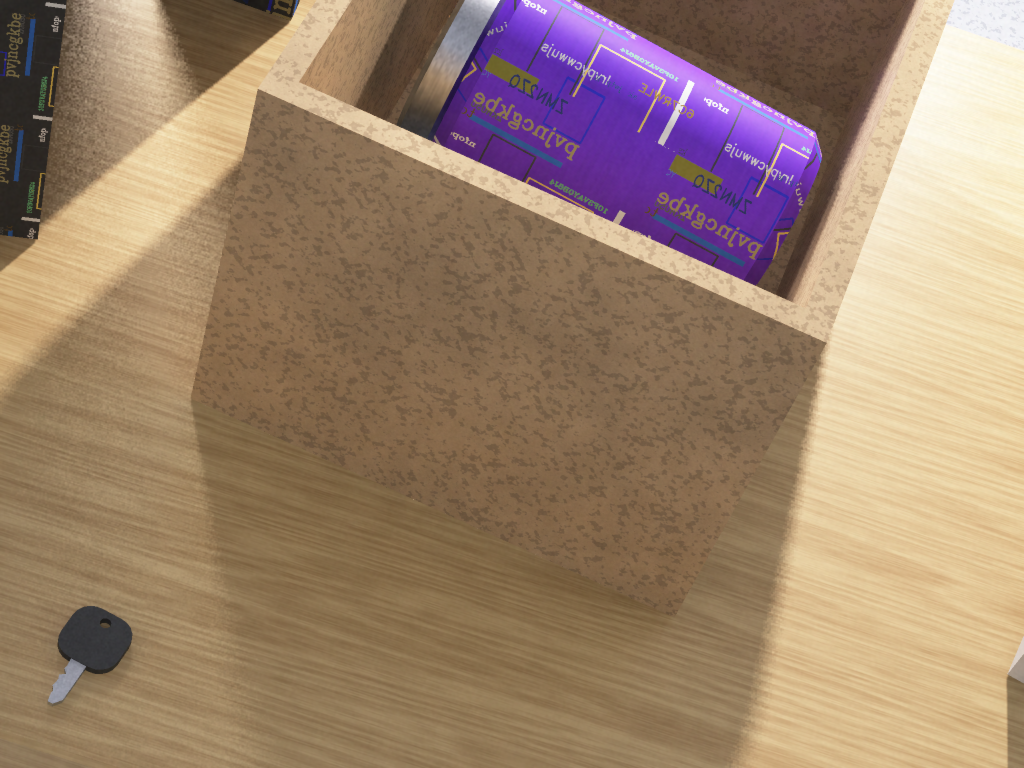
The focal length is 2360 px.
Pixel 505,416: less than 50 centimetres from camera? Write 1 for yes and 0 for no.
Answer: 0
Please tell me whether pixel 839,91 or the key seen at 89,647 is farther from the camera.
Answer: pixel 839,91
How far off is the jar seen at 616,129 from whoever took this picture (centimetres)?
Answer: 85.7
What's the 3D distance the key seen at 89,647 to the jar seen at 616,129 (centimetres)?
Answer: 26.3
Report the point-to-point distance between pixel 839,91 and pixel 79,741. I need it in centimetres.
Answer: 46.5
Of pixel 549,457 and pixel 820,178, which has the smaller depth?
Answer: pixel 549,457
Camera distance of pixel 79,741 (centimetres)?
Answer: 79.5
